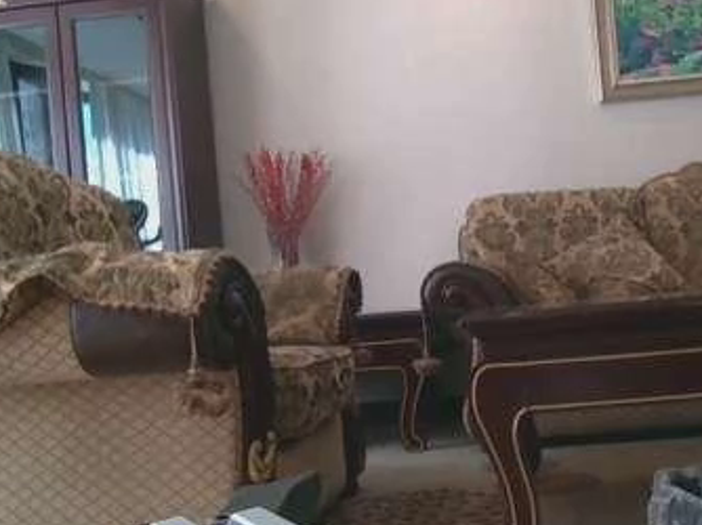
What's the camera's distance to point [17, 244]? Roughly is fine.
approx. 1.9 m
Does the gap between the lens and point [555, 343] exceed 0.9 m? Return a boolean.
true
What's the depth to point [377, 473]? Roughly is fine.
approx. 2.6 m
What's the straight distance from point [164, 509] over to point [604, 351]? Roughly is fine.
approx. 0.9 m
How far is point [604, 351] from me, looking through this camera? Roughly is fine.
approx. 1.6 m
Distance of point [589, 381] from camera < 2 m? Return a boolean.
true
